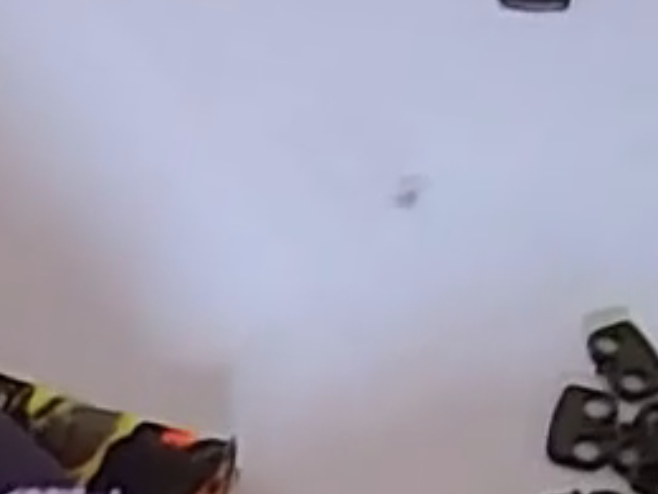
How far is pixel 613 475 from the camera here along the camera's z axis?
0.295m

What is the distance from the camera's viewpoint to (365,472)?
303 millimetres

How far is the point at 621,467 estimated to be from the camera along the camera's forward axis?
296 mm

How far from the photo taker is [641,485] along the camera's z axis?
29.3 cm

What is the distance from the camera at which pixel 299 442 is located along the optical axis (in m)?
0.310

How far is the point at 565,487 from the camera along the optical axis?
29.6cm

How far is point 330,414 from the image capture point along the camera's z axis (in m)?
0.315

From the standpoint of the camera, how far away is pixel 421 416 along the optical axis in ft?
1.018
